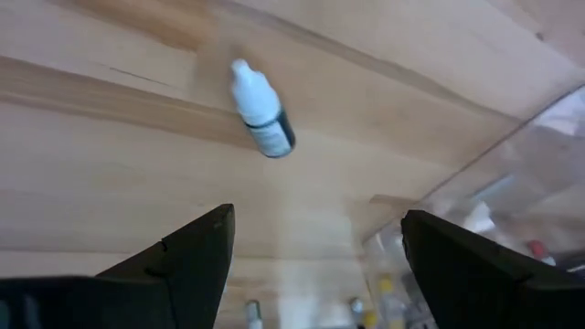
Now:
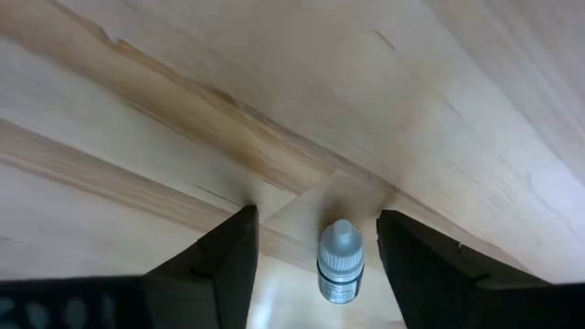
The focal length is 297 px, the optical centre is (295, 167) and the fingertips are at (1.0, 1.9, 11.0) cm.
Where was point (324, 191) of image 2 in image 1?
[215, 40]
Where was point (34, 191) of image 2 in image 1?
out of view
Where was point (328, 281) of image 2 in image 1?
[253, 128]
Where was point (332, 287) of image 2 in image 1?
[260, 134]
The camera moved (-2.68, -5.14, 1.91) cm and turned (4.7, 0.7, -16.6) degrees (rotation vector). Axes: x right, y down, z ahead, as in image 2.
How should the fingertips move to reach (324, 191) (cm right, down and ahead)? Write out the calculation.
In image 1: (215, 40)
Lens distortion: small
Without the rotation = (215, 40) rotated by (-4.7, -0.7, 16.6) degrees = (249, 50)
Parallax in y = 50 - 191 = -141 px
Pixels from centre = 50 - 167 = -117 px
Depth = (focal length * move down - pixels from centre * move ahead) / parallax = (297 * (-5.14) - (-117) * 1.91) / (-141) = (-1526.58 - (-223.47)) / (-141) = -1303.11 / (-141) = 9.2 cm
Right of the camera = (x - centre x) * depth / focal length = (324 - 295) * 9.2 / 297 = 0.9 cm
Down from the camera = (y - centre y) * depth / focal length = (191 - 167) * 9.2 / 297 = 0.7 cm
From the fingertips = (right, down, depth) - fingertips = (0.9, 0.7, 9.2) - (1.0, 1.9, 11.0) = (-0.1, -1.2, -1.8) cm
Is that point where the fingertips would close? maybe
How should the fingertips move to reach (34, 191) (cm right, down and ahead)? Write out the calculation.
In image 1: out of view, so can't triangulate
Depth by eye ≈ 9.8 cm
Right of the camera = (x - centre x) * depth / focal length = (34 - 295) * 9.8 / 297 = -8.6 cm
Down from the camera = (y - centre y) * depth / focal length = (191 - 167) * 9.8 / 297 = 0.8 cm
From the fingertips = (right, down, depth) - fingertips = (-8.6, 0.8, 9.8) - (1.0, 1.9, 11.0) = (-9.6, -1.1, -1.2) cm
Is that point where the fingertips would close? no
